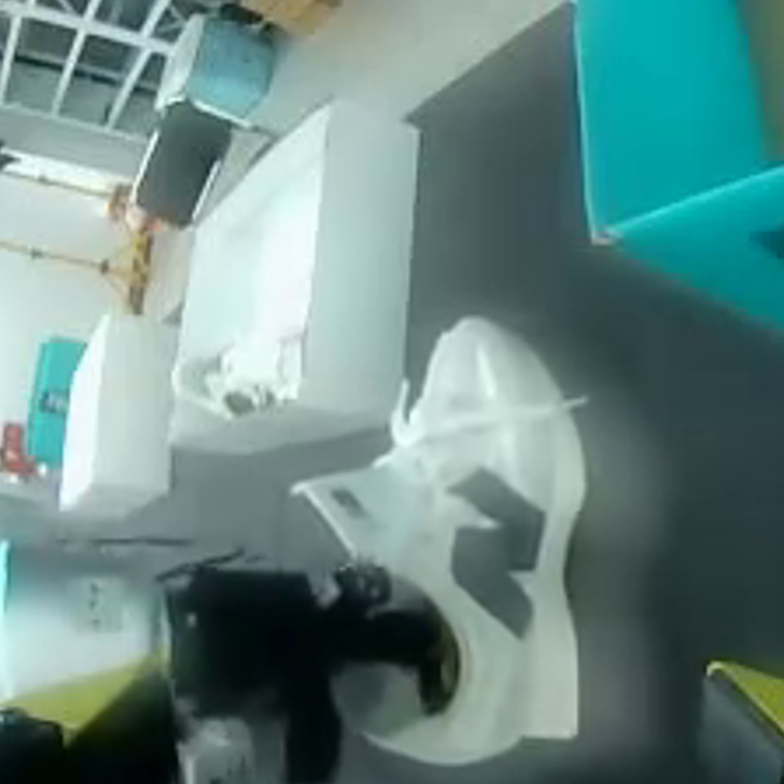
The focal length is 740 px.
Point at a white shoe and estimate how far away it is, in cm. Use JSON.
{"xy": [463, 512], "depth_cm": 43.5}
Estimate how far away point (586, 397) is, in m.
0.462
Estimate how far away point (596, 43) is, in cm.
27.9
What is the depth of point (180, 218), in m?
1.784
